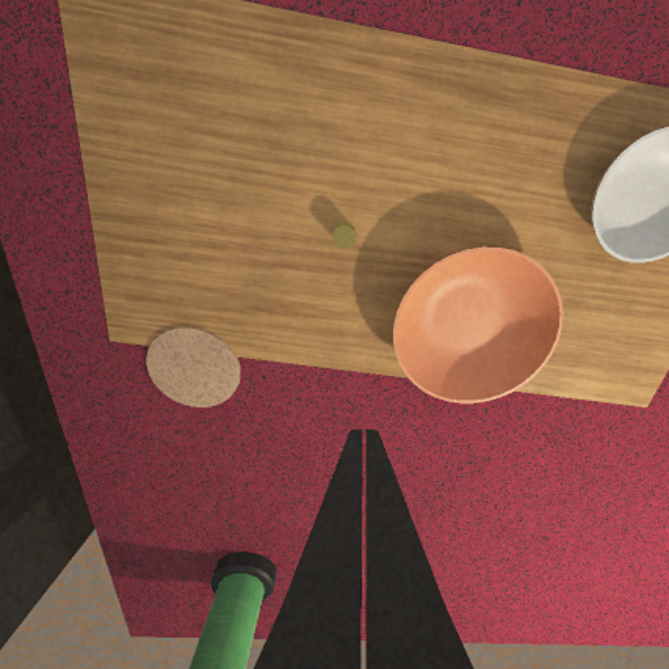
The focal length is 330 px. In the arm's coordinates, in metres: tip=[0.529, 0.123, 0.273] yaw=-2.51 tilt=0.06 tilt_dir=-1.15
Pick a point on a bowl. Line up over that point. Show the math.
Bowl: at (478, 325)
Where the gripper would land: (361, 278)
Gap right in the picture ≈ 0.120 m
Gap up in the picture ≈ -0.047 m
Picture right, in the arm's axes = (cos(yaw), sin(yaw)) = (cos(-2.51), sin(-2.51)) = (-0.807, -0.590)
Picture up, in the arm's axes = (-sin(yaw), cos(yaw)) = (0.590, -0.807)
Move = gap right × picture right + gap up × picture up = 0.120 × (-0.807, -0.590) + (-0.047) × (0.590, -0.807) = (-0.125, -0.033) m
Goal = tip + move = (0.529, 0.123) + (-0.125, -0.033) = (0.404, 0.090) m
Distance to move = √((-0.125)² + (-0.033)²) = 0.129 m
Already lined up (within 0.02 m)? 0.129 ≥ 0.02, so no
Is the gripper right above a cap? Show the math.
Cap: at (343, 235)
Where the gripper would land: (361, 278)
Gap right in the picture ≈ -0.016 m
Gap up in the picture ≈ 0.045 m
Picture right, in the arm's axes = (cos(yaw), sin(yaw)) = (cos(-2.51), sin(-2.51)) = (-0.807, -0.590)
Picture up, in the arm's axes = (-sin(yaw), cos(yaw)) = (0.590, -0.807)
Move = gap right × picture right + gap up × picture up = -0.016 × (-0.807, -0.590) + 0.045 × (0.590, -0.807) = (0.039, -0.027) m
Goal = tip + move = (0.529, 0.123) + (0.039, -0.027) = (0.568, 0.096) m
Distance to move = √(0.039² + (-0.027)²) = 0.047 m
Lined up (within 0.02 m)? 0.047 ≥ 0.02, so no
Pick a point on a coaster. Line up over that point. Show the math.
Coaster: at (193, 367)
Where the gripper would land: (361, 278)
Gap right in the picture ≈ -0.181 m
Gap up in the picture ≈ -0.095 m
Picture right, in the arm's axes = (cos(yaw), sin(yaw)) = (cos(-2.51), sin(-2.51)) = (-0.807, -0.590)
Picture up, in the arm's axes = (-sin(yaw), cos(yaw)) = (0.590, -0.807)
Move = gap right × picture right + gap up × picture up = -0.181 × (-0.807, -0.590) + (-0.095) × (0.590, -0.807) = (0.090, 0.183) m
Goal = tip + move = (0.529, 0.123) + (0.090, 0.183) = (0.619, 0.306) m
Distance to move = √(0.090² + 0.183²) = 0.204 m
Already lined up (within 0.02 m)? 0.204 ≥ 0.02, so no
